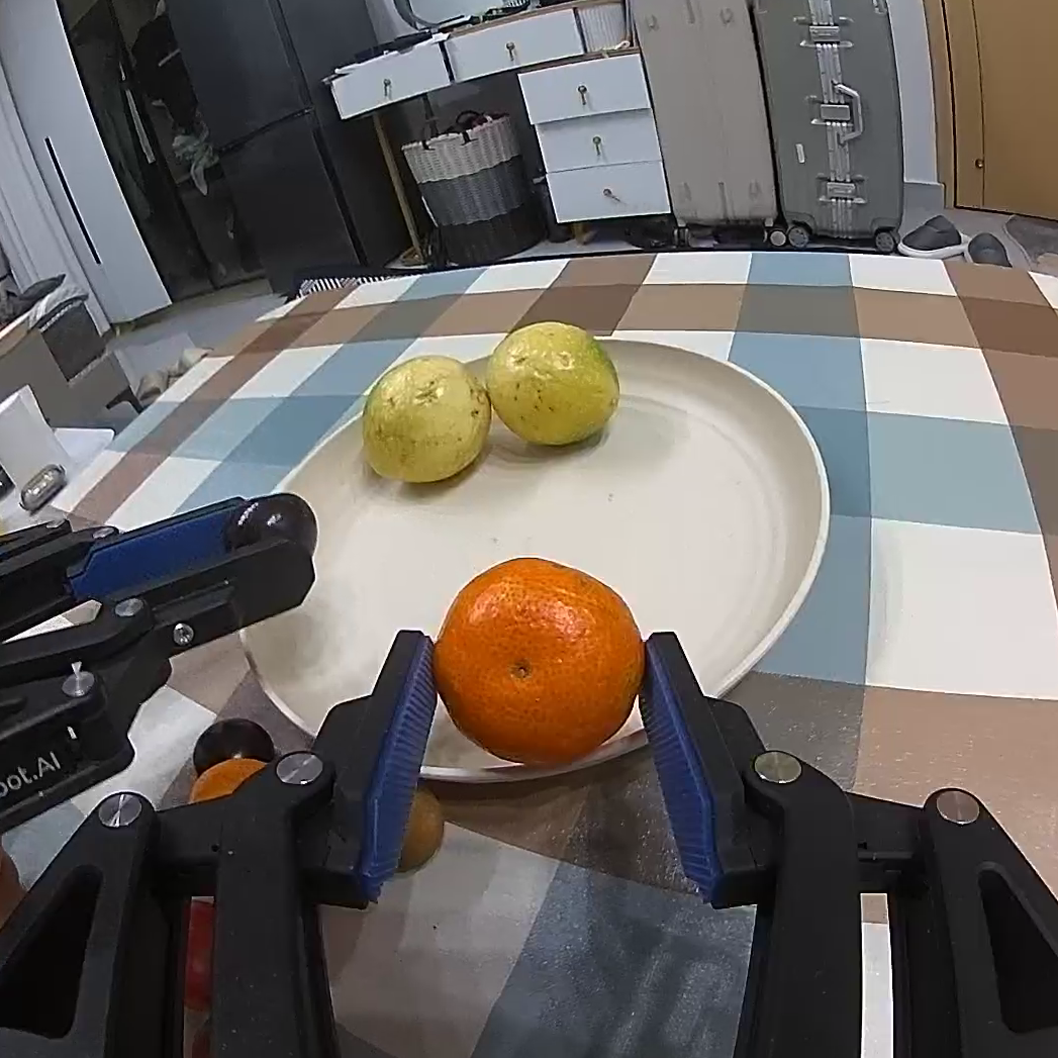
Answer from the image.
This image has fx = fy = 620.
Straight-line distance, the cream round plate at pixel (695,505) to the orange at pixel (538,651): 11.5 cm.
The orange at pixel (538,651) is approximately 3.9 cm in width.
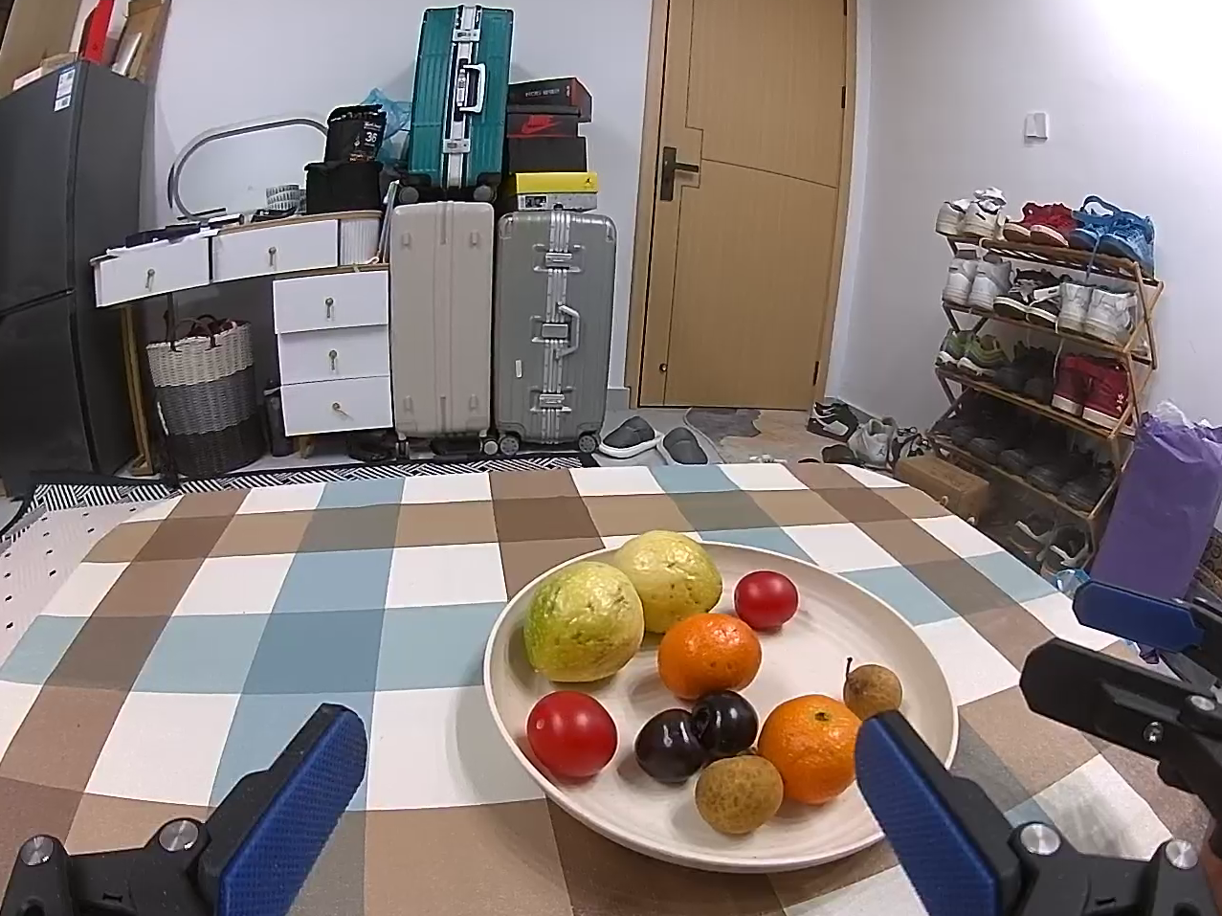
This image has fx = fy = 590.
Straight-line distance, the round plate at pixel (655,818) to the red tomato at pixel (569,727): 4.5 cm.
The red tomato at pixel (569,727) is approximately 3.0 cm in width.
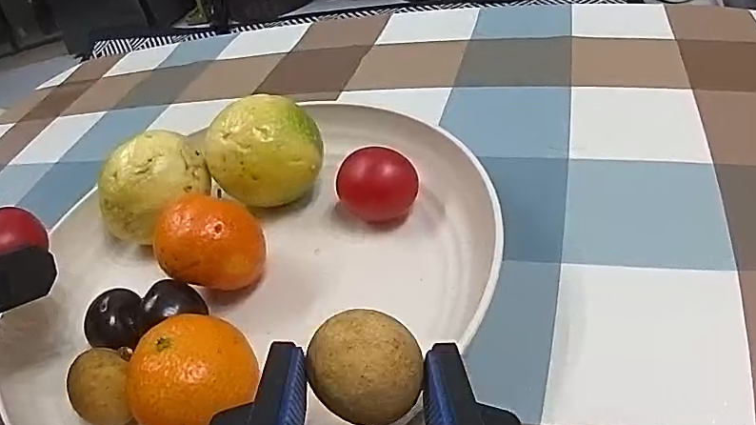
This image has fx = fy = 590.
Straight-line distance, the small brown round fruit at pixel (363,354) to the round cream plate at pixel (427,269): 9.4 cm.
The smaller red tomato at pixel (373,183) is approximately 3.1 cm in width.
